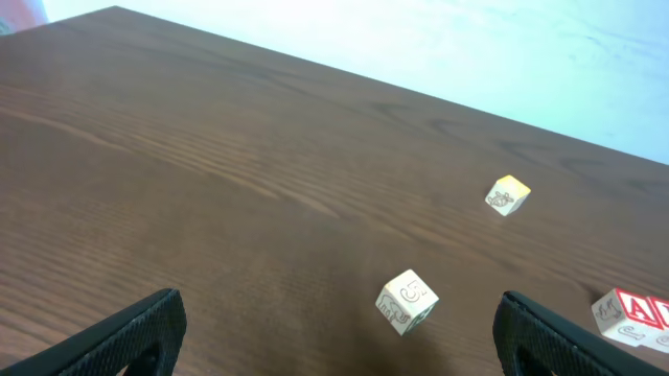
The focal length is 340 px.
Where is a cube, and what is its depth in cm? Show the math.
Pixel: (408, 299)
Edge pixels: (385, 317), (426, 284)
Size in pixels = sqrt((426 - 385)^2 + (317 - 284)^2) = 53 px
Actual size ≈ 3.9 cm
Depth = focal length * actual size / size in pixels = 340 * 3.9 / 53 = 25.0 cm
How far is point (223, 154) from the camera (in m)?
0.362
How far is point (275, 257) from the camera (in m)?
0.279
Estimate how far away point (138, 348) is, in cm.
7.5
